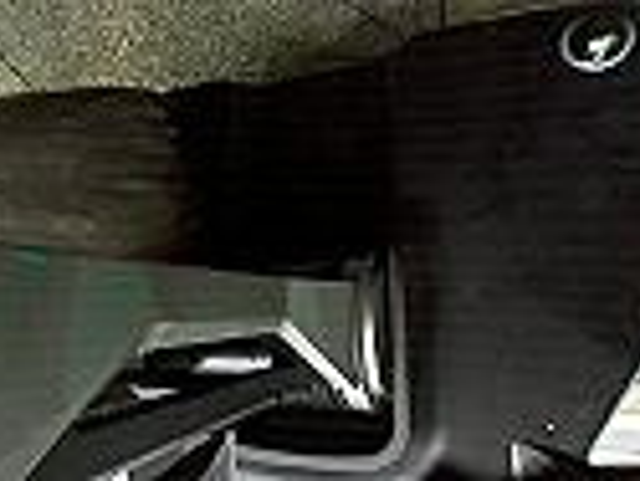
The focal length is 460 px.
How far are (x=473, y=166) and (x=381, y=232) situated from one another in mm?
97

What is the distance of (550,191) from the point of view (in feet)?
1.24

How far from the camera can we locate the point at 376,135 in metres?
0.44

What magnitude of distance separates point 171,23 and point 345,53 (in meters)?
0.35

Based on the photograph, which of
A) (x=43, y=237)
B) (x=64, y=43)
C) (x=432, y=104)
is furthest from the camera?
(x=64, y=43)

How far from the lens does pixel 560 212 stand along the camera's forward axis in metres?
0.37

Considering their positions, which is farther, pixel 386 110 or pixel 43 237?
pixel 386 110

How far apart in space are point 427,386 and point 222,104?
0.37m

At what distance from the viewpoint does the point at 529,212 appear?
0.38 metres

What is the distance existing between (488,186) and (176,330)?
0.30 metres

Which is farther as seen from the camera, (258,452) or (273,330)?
(258,452)

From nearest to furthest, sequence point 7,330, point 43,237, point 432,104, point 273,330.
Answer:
point 7,330 < point 273,330 < point 43,237 < point 432,104

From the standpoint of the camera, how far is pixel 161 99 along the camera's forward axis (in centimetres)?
44.3

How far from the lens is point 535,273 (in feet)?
1.20

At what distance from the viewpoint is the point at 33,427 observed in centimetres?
11.9

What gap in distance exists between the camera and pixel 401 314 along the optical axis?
356mm

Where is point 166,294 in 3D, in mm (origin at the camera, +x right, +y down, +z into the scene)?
(-57, 20, 172)

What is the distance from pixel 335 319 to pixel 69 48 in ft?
3.12

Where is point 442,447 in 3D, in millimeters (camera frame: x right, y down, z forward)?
(94, 159, 355)

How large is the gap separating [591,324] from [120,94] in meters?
0.43

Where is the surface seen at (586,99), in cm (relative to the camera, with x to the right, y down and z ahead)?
(21.8, -11.6, 38.2)

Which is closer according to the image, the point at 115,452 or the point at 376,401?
the point at 115,452

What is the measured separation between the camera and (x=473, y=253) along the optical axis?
0.38 metres
